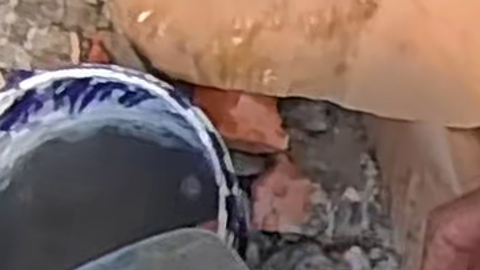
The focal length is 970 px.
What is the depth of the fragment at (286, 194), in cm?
76.7
